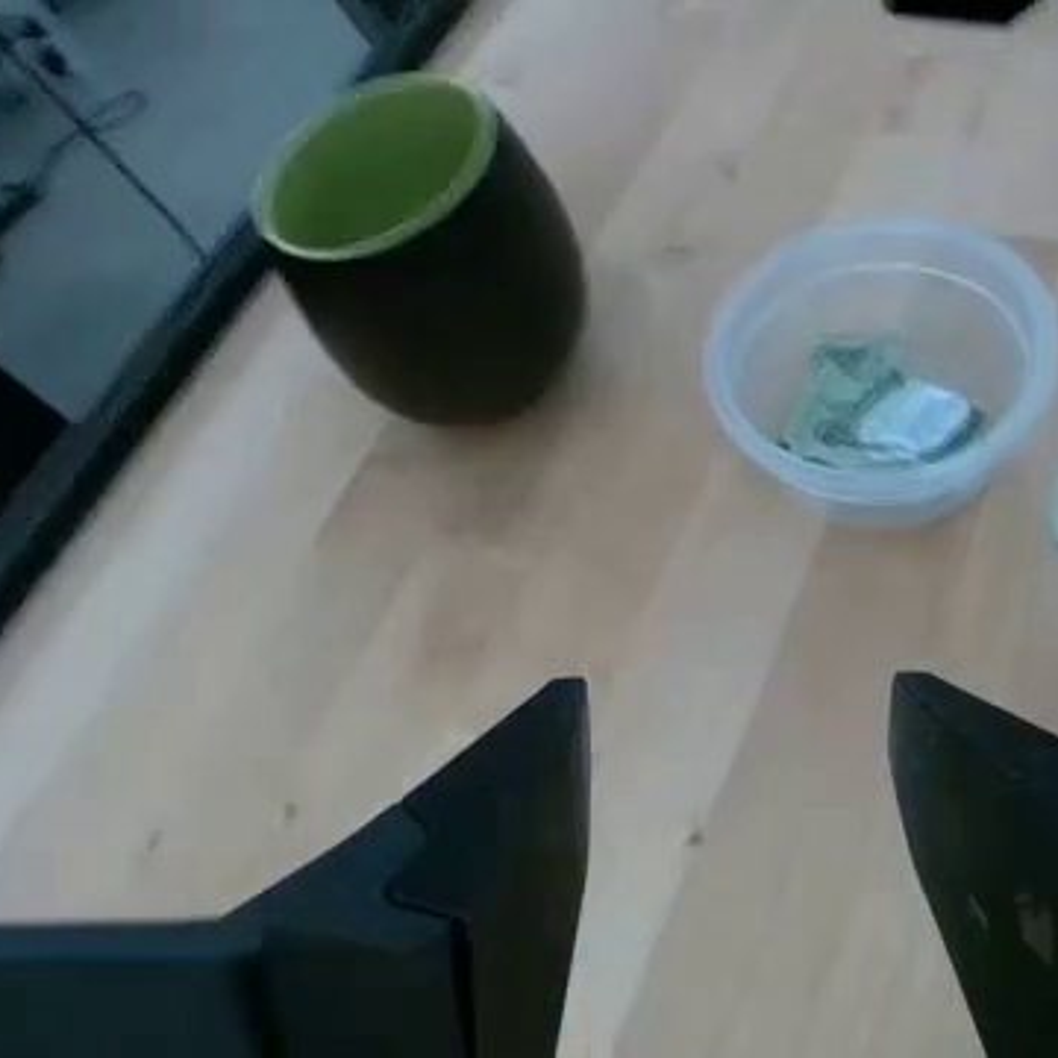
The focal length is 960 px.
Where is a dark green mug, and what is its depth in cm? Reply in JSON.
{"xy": [421, 242], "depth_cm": 29.2}
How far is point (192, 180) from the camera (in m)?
2.11
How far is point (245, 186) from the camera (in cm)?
204.6
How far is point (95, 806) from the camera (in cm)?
33.7
